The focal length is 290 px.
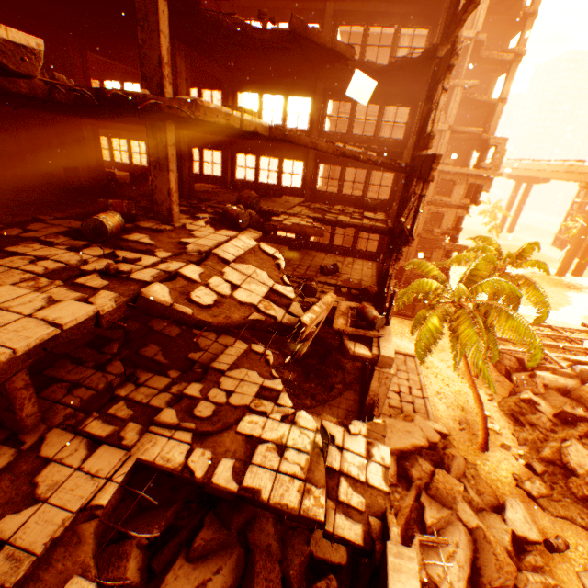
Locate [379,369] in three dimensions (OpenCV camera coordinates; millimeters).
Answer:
(2648, 2336, 9062)

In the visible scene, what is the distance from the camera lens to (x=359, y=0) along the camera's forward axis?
12969 millimetres

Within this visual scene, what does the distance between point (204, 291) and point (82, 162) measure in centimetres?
1317

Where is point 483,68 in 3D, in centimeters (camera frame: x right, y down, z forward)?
(1841, -2189, 2853)

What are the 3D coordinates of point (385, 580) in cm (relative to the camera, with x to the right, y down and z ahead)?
(132, 413, 424)

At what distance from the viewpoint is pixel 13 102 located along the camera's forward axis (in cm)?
682

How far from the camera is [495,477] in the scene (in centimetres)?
1612

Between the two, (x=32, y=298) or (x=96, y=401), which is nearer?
(x=32, y=298)

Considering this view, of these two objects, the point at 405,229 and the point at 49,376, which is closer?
the point at 49,376

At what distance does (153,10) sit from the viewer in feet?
21.9

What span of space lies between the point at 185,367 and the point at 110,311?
4.64 meters

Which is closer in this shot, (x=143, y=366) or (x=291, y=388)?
(x=143, y=366)

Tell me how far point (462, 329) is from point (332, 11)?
1630 centimetres

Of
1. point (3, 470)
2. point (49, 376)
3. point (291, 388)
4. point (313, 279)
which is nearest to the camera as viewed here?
point (3, 470)

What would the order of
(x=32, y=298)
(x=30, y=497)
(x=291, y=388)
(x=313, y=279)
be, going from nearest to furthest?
1. (x=32, y=298)
2. (x=30, y=497)
3. (x=291, y=388)
4. (x=313, y=279)

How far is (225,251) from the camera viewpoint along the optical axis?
23.5ft

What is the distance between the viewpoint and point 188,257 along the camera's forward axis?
6.63m

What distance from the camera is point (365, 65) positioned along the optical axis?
1169 cm

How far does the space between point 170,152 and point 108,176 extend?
8.66m

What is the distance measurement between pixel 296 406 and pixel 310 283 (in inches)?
194

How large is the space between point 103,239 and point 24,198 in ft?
19.3

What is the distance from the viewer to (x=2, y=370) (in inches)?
124

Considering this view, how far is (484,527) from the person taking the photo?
11867 mm
